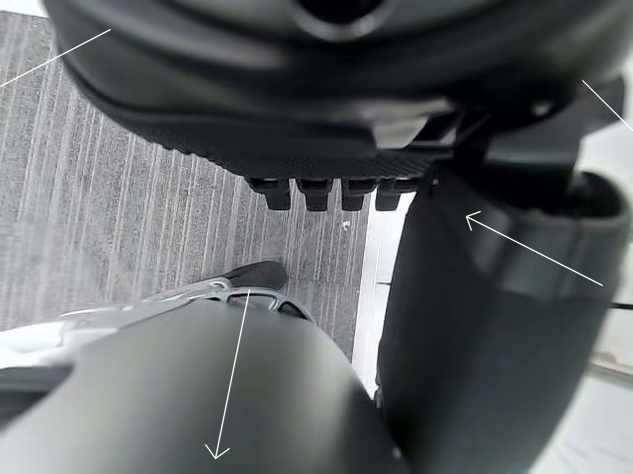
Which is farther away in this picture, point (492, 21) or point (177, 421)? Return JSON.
{"estimate": "point (177, 421)"}
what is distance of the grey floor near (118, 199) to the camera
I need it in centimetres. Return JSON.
{"estimate_cm": 56.6}
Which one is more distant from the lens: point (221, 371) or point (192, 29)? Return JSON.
{"estimate": "point (221, 371)"}
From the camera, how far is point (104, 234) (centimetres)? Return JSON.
{"estimate_cm": 56.2}
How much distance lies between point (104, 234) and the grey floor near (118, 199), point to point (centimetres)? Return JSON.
{"estimate_cm": 7.2}
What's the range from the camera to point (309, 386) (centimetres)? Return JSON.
{"estimate_cm": 6.7}
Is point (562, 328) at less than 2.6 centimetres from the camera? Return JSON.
{"estimate": false}
